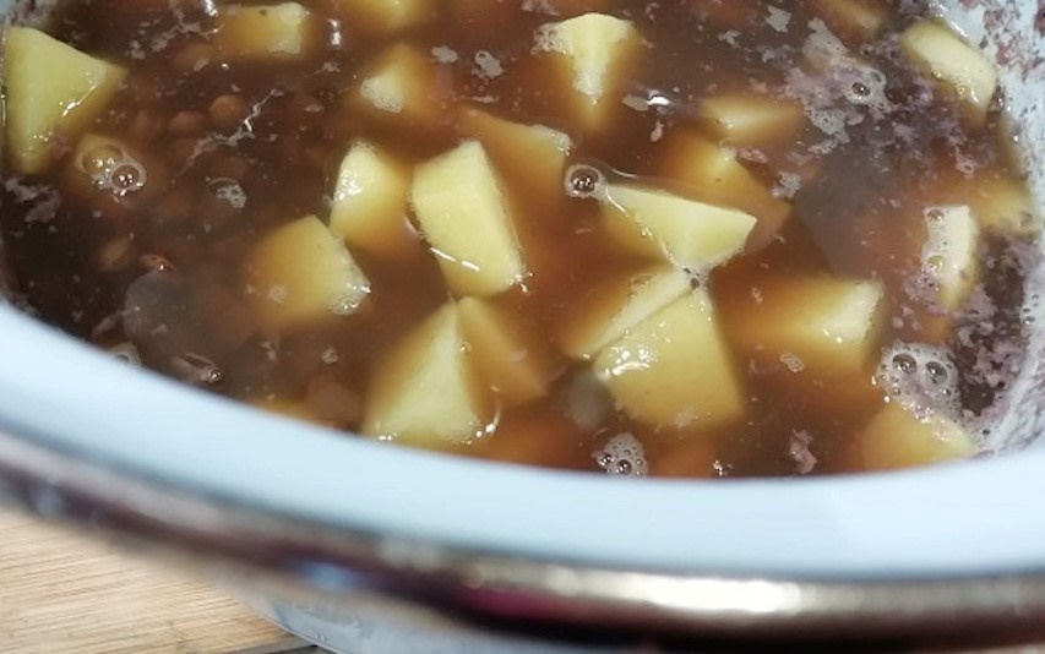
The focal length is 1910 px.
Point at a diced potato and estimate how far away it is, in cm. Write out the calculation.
Pixel: (812, 325)
Edges: (729, 323), (881, 325)
Apparent size = √((881 - 729)² + (325 - 323)²) = 152 px
Real size ≈ 2.9 cm
Depth = focal length × real size / apparent size = 1910 × 2.9 / 152 = 36.4 cm
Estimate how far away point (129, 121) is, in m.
0.38
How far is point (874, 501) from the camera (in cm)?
25.1
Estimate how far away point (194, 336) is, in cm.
35.3
